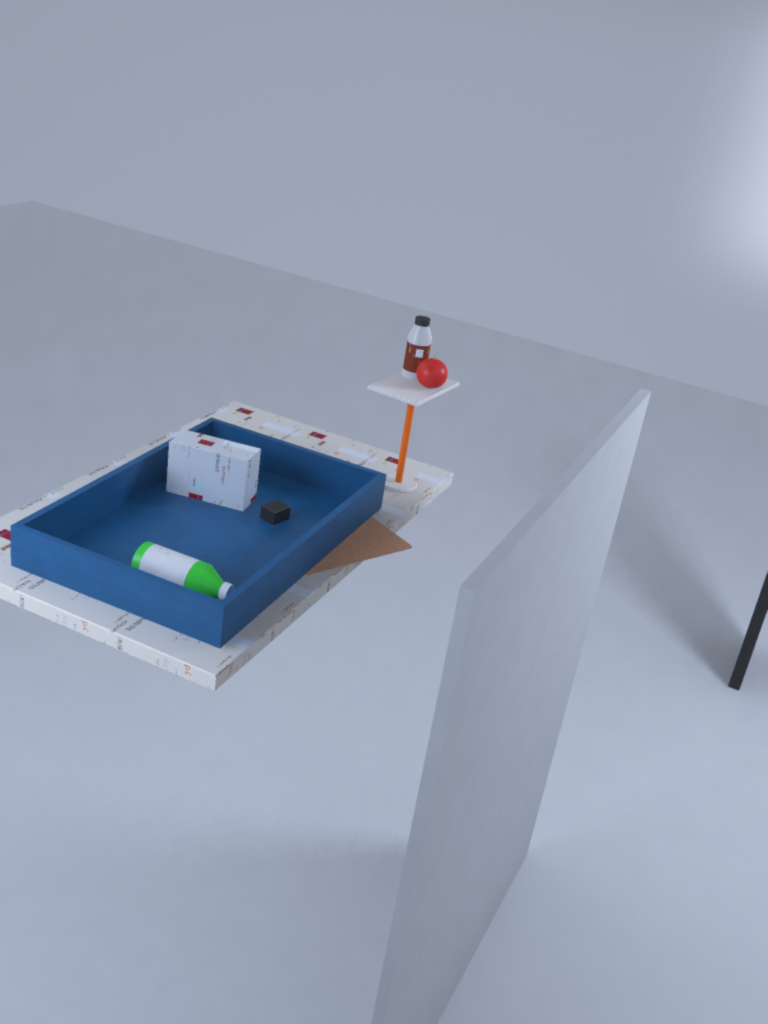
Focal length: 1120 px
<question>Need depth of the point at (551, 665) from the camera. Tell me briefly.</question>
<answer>It's roughly 212 centimeters from the lens.</answer>
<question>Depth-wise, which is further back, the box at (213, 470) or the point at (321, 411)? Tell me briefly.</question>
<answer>The point at (321, 411), by depth.</answer>
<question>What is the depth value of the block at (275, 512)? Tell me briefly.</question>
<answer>206 centimeters or so.</answer>
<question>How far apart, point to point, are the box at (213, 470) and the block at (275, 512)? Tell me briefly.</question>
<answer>Around 14 centimeters, point to point.</answer>
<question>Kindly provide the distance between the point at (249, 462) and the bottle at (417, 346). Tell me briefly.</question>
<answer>My estimate is 41 centimeters.</answer>
